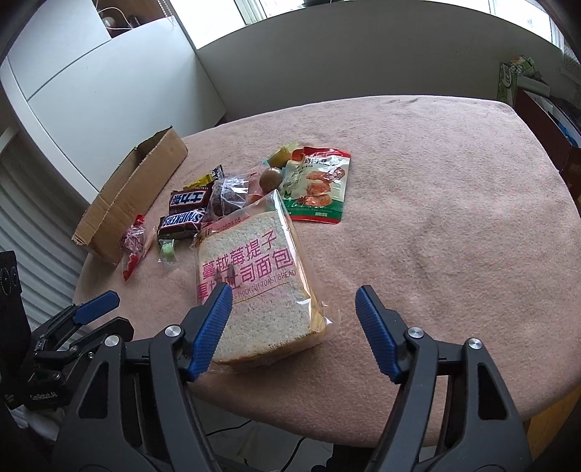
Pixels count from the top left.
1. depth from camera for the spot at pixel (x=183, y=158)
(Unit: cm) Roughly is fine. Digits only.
37
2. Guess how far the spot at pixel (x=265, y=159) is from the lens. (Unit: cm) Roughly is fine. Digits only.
28
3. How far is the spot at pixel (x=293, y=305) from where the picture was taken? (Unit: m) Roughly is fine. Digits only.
0.12
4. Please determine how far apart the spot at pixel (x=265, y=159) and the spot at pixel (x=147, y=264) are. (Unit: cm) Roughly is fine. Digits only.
20
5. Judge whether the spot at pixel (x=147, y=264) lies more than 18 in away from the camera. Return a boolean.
False
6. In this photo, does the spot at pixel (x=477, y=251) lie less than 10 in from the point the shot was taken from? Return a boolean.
True
